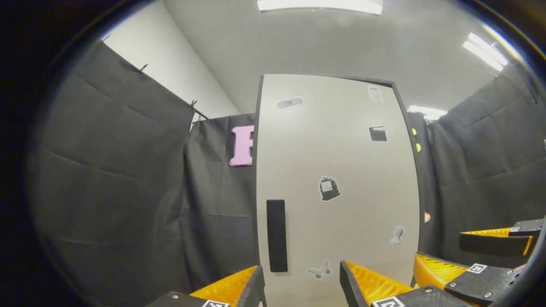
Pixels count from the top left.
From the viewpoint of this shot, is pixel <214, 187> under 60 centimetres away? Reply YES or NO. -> NO
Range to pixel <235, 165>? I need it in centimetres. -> 122.1 centimetres
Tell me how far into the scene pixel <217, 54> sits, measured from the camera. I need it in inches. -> 84.2 inches
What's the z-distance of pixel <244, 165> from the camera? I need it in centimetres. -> 121.4 centimetres
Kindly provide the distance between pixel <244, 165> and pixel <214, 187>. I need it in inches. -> 10.7 inches
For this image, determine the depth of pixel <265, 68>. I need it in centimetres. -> 244.3 centimetres
